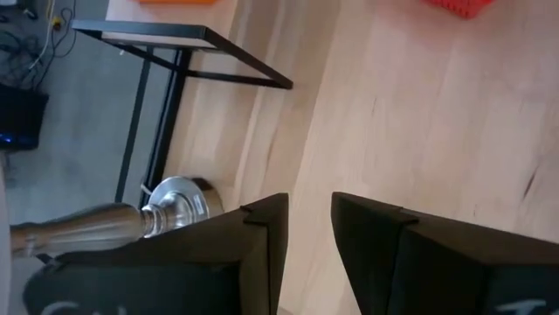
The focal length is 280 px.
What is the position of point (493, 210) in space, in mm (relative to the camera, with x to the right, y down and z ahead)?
(211, 50, 278)

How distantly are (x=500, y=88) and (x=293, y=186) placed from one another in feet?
0.819

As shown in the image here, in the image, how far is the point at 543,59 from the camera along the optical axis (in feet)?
0.885

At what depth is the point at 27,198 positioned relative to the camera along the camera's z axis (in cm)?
225.2

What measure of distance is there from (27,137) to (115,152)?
985mm

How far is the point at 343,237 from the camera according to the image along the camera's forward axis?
0.299ft

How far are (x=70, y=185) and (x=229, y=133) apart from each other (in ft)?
7.060

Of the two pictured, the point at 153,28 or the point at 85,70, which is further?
the point at 85,70

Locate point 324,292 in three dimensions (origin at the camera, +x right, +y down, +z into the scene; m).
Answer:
(0.052, 0.162, 0.345)

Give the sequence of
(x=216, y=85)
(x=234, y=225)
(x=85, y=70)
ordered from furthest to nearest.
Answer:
(x=85, y=70) > (x=216, y=85) > (x=234, y=225)

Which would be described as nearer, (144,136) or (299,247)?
(299,247)

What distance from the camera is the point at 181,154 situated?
45.8 centimetres

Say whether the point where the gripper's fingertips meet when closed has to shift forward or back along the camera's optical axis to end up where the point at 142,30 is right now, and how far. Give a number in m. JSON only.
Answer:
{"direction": "forward", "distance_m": 0.148}

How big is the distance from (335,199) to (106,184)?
2.093m

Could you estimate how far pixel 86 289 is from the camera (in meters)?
0.035

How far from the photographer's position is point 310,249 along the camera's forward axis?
35.6 centimetres

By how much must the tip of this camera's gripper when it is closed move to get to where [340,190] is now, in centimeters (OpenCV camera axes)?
(6.1, 1.8, 23.6)

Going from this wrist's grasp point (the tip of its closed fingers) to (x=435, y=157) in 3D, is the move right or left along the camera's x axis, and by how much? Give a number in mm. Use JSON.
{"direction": "right", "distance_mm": 156}

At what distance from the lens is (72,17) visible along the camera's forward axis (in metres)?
2.138

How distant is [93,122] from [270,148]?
2024 millimetres

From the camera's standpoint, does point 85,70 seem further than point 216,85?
Yes

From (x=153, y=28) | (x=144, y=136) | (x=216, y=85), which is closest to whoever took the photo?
(x=153, y=28)

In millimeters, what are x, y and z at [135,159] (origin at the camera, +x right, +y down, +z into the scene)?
(-896, -3, 1725)

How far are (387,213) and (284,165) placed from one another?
1.014ft

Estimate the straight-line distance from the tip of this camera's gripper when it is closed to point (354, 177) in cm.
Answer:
24.3

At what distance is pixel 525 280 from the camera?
3.5 centimetres

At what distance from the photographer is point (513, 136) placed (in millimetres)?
276
